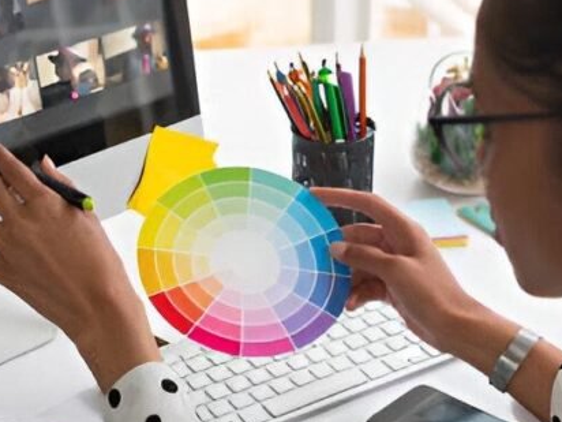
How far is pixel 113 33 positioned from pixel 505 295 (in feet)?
1.44

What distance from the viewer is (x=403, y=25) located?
4.03m

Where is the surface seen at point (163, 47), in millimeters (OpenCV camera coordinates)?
(-103, -143, 1175)

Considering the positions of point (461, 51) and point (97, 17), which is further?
point (461, 51)

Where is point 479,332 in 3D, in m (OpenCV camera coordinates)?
(0.15, 0.09, 1.04)

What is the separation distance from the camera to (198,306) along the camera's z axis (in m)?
1.06

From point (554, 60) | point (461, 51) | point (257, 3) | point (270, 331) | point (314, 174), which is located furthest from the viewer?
point (257, 3)

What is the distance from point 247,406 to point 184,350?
0.10 m

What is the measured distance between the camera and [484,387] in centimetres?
110

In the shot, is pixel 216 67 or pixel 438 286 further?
pixel 216 67

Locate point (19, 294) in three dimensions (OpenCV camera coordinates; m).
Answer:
(-0.20, 0.06, 1.01)

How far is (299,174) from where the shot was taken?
126 centimetres

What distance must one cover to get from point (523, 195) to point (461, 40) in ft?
3.78

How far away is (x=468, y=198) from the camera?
1.43 m

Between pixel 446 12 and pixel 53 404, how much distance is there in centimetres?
163

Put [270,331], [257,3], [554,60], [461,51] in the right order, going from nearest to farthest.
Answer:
[554,60] → [270,331] → [461,51] → [257,3]

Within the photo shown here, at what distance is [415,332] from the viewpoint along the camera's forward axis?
1.07 metres

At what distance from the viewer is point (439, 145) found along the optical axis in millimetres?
1410

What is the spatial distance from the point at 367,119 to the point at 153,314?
0.88 ft

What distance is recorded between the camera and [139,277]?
1.17 m

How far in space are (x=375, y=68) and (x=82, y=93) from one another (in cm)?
64

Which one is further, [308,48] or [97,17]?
[308,48]

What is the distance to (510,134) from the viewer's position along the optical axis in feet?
2.36
